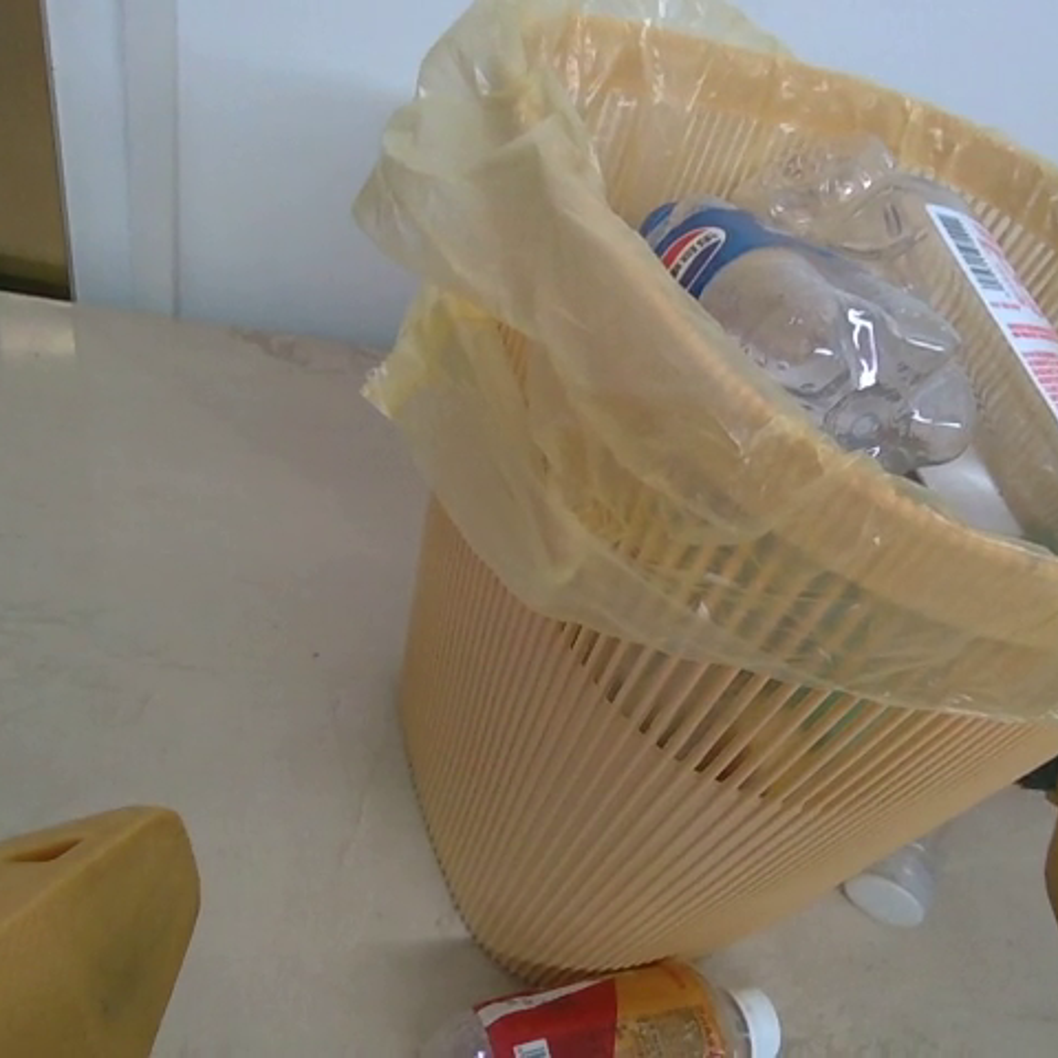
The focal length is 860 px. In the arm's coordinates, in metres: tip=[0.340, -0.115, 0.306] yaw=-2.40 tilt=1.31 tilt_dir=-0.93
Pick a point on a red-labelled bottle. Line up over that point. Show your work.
Red-labelled bottle: at (616, 1021)
Where the gripper would land: below the image
Error right in the image ≈ 0.084 m
Error up in the image ≈ 0.060 m
Image right, in the arm's axes = (cos(yaw), sin(yaw)) = (cos(-2.40), sin(-2.40)) = (-0.737, -0.675)
Image up, in the arm's axes = (-sin(yaw), cos(yaw)) = (0.675, -0.737)
Move = error right × image right + error up × image up = 0.084 × (-0.737, -0.675) + 0.060 × (0.675, -0.737) = (-0.021, -0.101) m
New position = tip + move = (0.340, -0.115) + (-0.021, -0.101) = (0.319, -0.216) m
Distance to move = √((-0.021)² + (-0.101)²) = 0.103 m
Lined up already (within 0.02 m)? 0.103 ≥ 0.02, so no
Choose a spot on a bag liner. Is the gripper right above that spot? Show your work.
Bag liner: at (574, 375)
Where the gripper would land: below the image
Error right in the image ≈ -0.007 m
Error up in the image ≈ 0.092 m
Image right, in the arm's axes = (cos(yaw), sin(yaw)) = (cos(-2.40), sin(-2.40)) = (-0.737, -0.675)
Image up, in the arm's axes = (-sin(yaw), cos(yaw)) = (0.675, -0.737)
Move = error right × image right + error up × image up = -0.007 × (-0.737, -0.675) + 0.092 × (0.675, -0.737) = (0.067, -0.063) m
New position = tip + move = (0.340, -0.115) + (0.067, -0.063) = (0.407, -0.178) m
Distance to move = √(0.067² + (-0.063)²) = 0.092 m
Lined up (within 0.02 m)? 0.092 ≥ 0.02, so no
